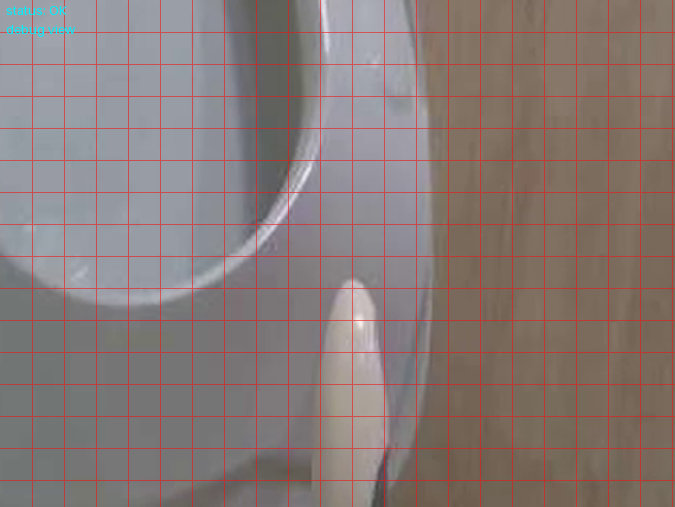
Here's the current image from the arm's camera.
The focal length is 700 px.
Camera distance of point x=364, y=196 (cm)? 34.1 cm.
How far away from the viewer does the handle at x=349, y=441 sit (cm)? 19.6 cm.
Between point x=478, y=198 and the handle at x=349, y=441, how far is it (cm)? 58.3 cm.
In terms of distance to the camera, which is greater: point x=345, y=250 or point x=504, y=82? Point x=504, y=82.
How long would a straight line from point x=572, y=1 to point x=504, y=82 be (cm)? 8.6 cm.
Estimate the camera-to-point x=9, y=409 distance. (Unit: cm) 23.0 cm.
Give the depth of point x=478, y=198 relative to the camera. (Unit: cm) 75.4 cm.
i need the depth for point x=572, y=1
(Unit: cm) 72.5 cm.
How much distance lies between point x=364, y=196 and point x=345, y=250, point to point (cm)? 2.3 cm.
